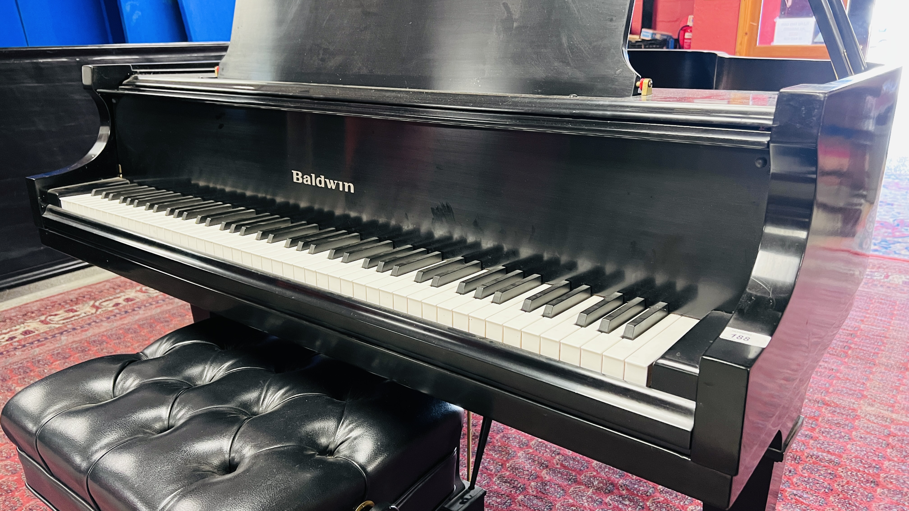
Can you tell how far the spot at (x=464, y=346) is from the camera (meters)? -> About 1.25 m.
depth of the spot at (x=545, y=226)
(in meters) -> About 1.36 m.
Compute the depth of the piano keyboard in camera coordinates. (in meters) -> About 1.39 m.
camera to the spot at (x=578, y=261) distance pls
(in meters) -> About 1.34 m.
Guess how far the spot at (x=465, y=233) is from the lens. (in meters) -> About 1.45 m.
